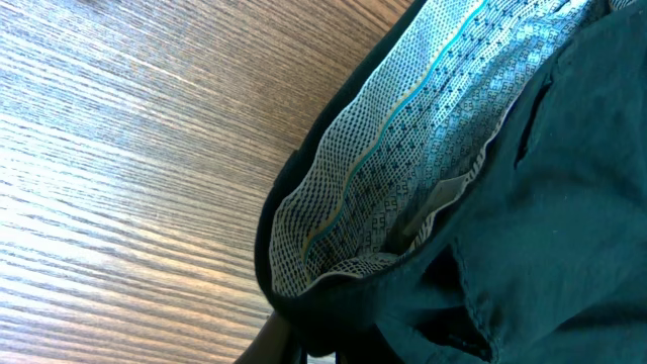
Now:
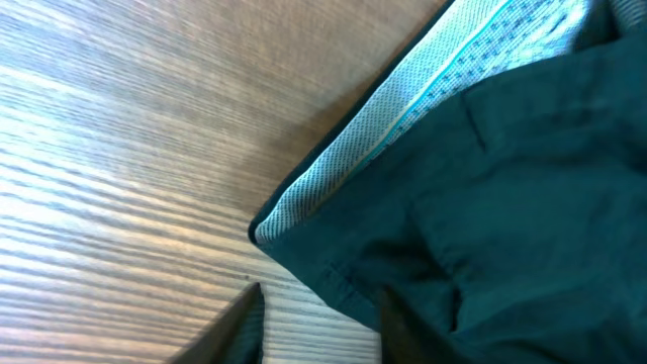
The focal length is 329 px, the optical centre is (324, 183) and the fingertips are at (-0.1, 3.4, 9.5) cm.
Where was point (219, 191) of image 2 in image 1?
[247, 238]
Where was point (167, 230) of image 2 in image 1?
[199, 272]
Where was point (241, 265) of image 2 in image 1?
[263, 305]
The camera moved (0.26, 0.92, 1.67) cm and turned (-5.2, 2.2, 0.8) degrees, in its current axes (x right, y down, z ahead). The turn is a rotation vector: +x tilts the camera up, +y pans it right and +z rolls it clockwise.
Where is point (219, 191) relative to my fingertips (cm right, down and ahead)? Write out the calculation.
In image 1: (247, 238)
Lens distortion: small
Without the rotation = (247, 238) rotated by (5.2, -2.2, -0.8) degrees = (235, 209)
Shift in y = 209 − 191 = 18 px
Pixels from centre = 209 − 183 = 26 px
Depth = (focal length × move down − pixels from centre × move ahead) / shift = (329 × 0.92 − 26 × 1.67) / 18 = (302.68 − 43.42) / 18 = 259.26 / 18 = 14.4 cm
Right of the camera = (x − centre x) × depth / focal length = (219 − 324) × 14.4 / 329 = -4.6 cm
Down from the camera = (y − centre y) × depth / focal length = (191 − 183) × 14.4 / 329 = 0.4 cm
Offset = (right, down, depth) − fingertips = (-4.6, 0.4, 14.4) − (-0.1, 3.4, 9.5) = (-4.5, -3.0, 4.9) cm
Would closing now pinch that exact spot? no
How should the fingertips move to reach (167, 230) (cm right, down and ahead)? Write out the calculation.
In image 1: (199, 272)
Lens distortion: small
Without the rotation = (199, 272) rotated by (5.2, -2.2, -0.8) degrees = (188, 244)
Shift in x = 188 − 167 = 21 px
Pixels from centre = 188 − 324 = -136 px
Depth = (focal length × move right − pixels from centre × move ahead) / shift = (329 × 0.26 − (-136) × 1.67) / 21 = (85.54 − (-227.12)) / 21 = 312.66 / 21 = 14.9 cm
Right of the camera = (x − centre x) × depth / focal length = (167 − 324) × 14.9 / 329 = -7.1 cm
Down from the camera = (y − centre y) × depth / focal length = (230 − 183) × 14.9 / 329 = 2.1 cm
Offset = (right, down, depth) − fingertips = (-7.1, 2.1, 14.9) − (-0.1, 3.4, 9.5) = (-7.0, -1.3, 5.4) cm
Would closing now pinch that exact spot? no
